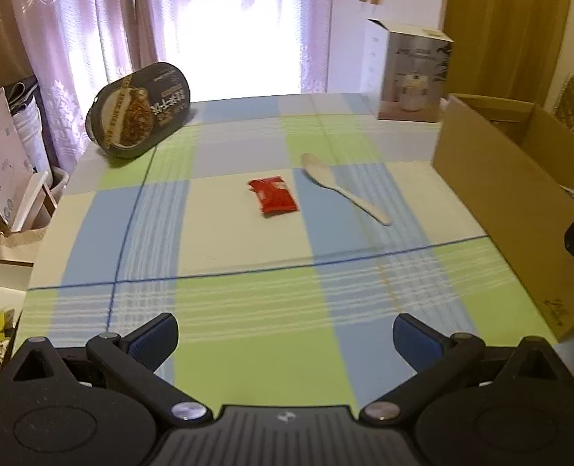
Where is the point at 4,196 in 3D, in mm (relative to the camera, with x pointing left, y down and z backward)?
(945, -127, -801)

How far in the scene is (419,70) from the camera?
0.523 metres

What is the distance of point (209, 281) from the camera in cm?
33.1

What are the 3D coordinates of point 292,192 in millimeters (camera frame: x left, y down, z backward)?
(-7, -53, -433)

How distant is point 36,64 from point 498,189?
1710 mm

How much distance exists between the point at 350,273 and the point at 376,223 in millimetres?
89

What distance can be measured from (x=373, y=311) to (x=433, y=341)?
21.5 cm

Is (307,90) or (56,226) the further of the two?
(307,90)

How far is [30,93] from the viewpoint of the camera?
976 mm

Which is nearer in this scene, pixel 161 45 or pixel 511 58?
pixel 511 58

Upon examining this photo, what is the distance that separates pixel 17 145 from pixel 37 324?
3.590ft

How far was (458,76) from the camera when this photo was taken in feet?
2.266

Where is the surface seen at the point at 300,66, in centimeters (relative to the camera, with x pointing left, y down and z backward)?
(-6.2, -75.9, -137.7)

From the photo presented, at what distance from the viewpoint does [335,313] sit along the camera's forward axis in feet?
1.005

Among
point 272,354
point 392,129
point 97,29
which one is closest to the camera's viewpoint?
point 272,354

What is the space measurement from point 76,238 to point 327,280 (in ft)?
1.042

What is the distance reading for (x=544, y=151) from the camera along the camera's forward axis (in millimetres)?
438

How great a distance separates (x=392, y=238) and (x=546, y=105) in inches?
36.57

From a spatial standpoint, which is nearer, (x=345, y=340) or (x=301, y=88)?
(x=345, y=340)

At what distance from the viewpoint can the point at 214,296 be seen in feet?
1.044

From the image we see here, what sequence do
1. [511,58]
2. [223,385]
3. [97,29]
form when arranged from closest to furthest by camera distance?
[223,385] → [511,58] → [97,29]

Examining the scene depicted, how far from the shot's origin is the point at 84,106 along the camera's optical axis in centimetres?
124.3

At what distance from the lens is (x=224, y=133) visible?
1.781 ft
